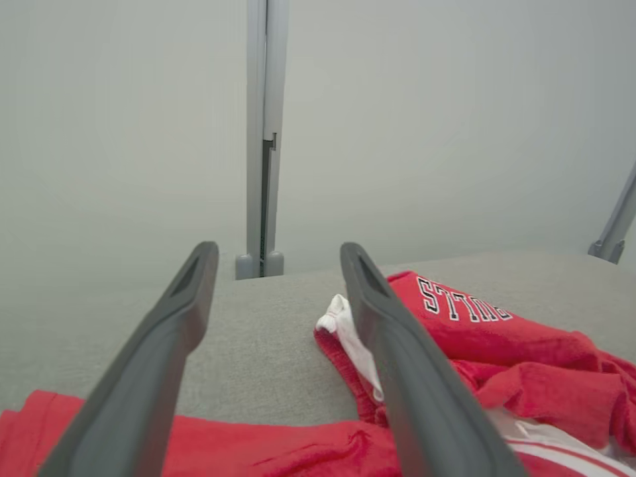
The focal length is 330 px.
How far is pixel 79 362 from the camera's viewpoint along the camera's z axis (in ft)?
0.858

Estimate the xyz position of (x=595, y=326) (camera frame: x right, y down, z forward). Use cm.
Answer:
(30.7, 9.7, 37.6)

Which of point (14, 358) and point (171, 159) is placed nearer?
point (14, 358)

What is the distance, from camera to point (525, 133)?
2.595 ft

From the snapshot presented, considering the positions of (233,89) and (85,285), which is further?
(85,285)

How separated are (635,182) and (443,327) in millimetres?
1154

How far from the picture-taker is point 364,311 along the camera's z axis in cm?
8.4

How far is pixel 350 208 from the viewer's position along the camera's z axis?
2.400 feet

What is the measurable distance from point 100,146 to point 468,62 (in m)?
0.722

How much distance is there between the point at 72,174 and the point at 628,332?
0.809 meters

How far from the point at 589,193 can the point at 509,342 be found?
3.328ft

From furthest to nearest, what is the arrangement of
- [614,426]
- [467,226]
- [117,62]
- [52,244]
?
[467,226] → [52,244] → [117,62] → [614,426]

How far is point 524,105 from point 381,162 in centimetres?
36.4

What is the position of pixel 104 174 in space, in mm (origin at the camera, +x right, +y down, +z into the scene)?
(-379, -114, 536)

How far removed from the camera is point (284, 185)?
0.658 metres

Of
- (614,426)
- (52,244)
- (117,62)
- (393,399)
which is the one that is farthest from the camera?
(52,244)

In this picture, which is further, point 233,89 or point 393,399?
point 233,89

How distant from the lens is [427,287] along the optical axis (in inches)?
8.94

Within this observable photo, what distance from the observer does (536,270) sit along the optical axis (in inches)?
19.69

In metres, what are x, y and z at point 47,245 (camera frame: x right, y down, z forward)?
(-0.507, 0.014, 0.554)

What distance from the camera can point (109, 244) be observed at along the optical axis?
1.945 feet

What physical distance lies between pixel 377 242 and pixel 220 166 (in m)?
0.411

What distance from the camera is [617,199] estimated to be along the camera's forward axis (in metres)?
1.017
